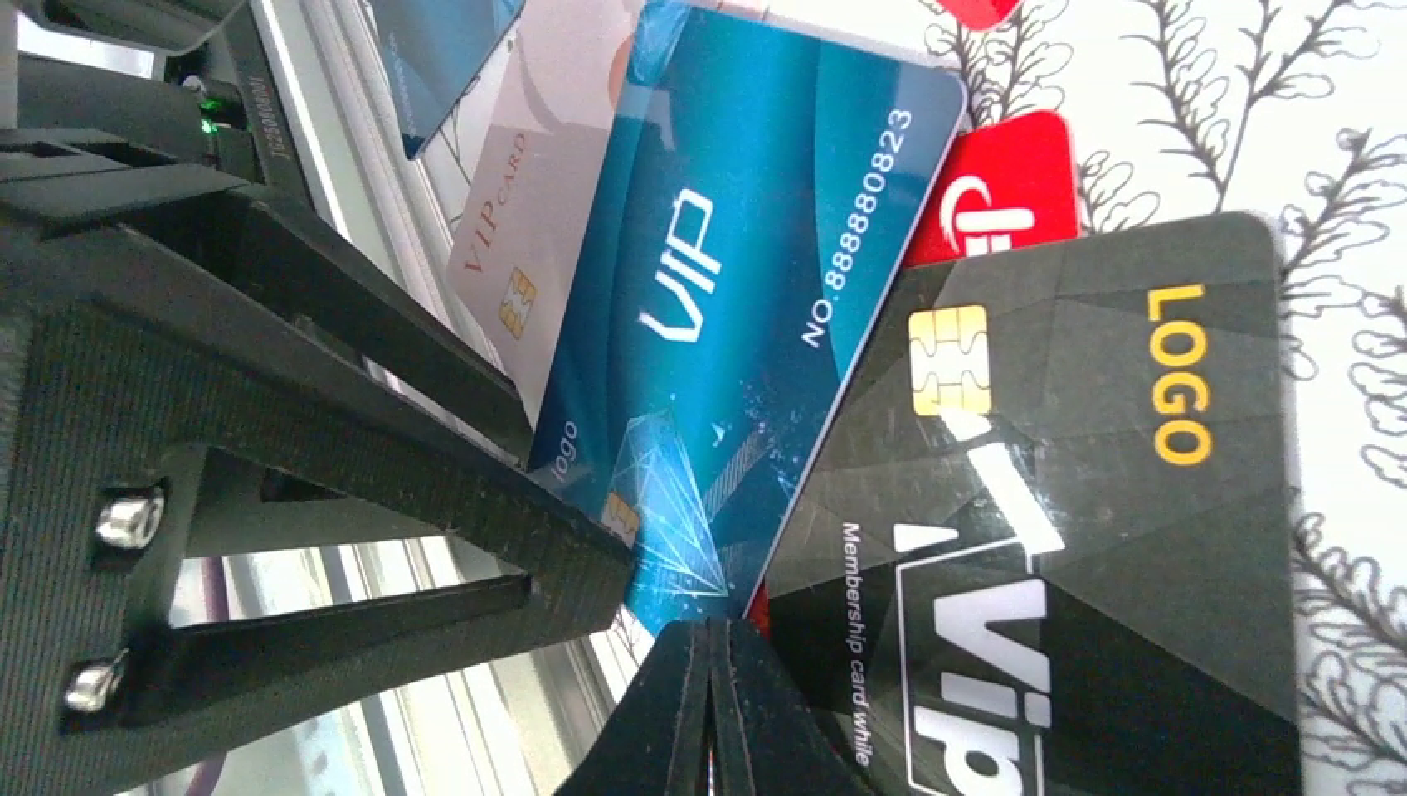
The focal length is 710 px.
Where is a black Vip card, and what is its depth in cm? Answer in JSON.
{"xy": [1027, 576], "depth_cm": 7.0}
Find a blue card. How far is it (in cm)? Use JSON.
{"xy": [783, 131], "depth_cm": 8.5}
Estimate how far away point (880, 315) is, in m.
0.079
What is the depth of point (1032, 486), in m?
0.069
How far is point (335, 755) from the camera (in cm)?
20.2
